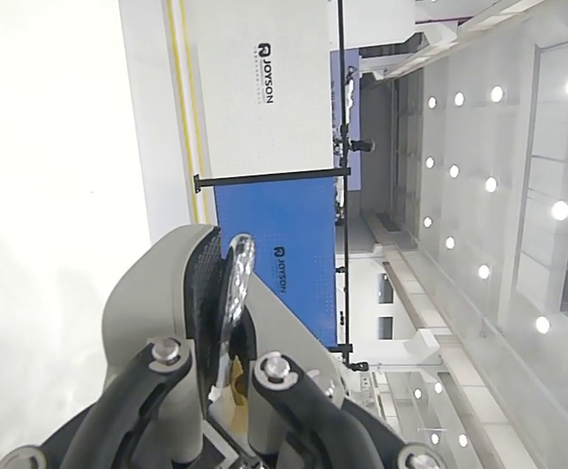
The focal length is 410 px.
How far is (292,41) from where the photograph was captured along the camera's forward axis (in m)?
2.75

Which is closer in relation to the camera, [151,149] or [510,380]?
[151,149]

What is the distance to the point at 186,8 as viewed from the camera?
2.74m

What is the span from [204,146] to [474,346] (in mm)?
5442

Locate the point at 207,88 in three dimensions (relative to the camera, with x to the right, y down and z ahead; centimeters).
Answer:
(-53.6, -101.9, 288.9)

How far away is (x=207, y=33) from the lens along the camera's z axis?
2.78 meters

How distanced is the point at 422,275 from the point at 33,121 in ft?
25.40

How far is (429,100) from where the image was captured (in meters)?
7.54

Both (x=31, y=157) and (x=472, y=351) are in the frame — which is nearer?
(x=31, y=157)

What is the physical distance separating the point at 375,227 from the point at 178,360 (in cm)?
814.5

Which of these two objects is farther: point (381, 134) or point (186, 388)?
point (381, 134)

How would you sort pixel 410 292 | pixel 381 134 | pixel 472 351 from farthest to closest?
1. pixel 381 134
2. pixel 410 292
3. pixel 472 351

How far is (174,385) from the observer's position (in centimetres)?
8.7

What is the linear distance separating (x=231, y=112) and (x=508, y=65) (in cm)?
468.3

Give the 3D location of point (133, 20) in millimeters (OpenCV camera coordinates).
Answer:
(-802, -1145, 2159)

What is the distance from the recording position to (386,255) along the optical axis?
24.998 ft

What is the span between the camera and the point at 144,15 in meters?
2.32

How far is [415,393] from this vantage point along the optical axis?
21.923 feet

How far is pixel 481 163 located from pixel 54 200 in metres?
7.01

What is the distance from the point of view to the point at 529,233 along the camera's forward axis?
563.1 cm

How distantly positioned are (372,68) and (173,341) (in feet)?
25.92

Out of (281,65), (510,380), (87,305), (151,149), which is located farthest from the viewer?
(510,380)

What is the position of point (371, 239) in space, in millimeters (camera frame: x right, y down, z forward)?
(1611, 97, 7842)
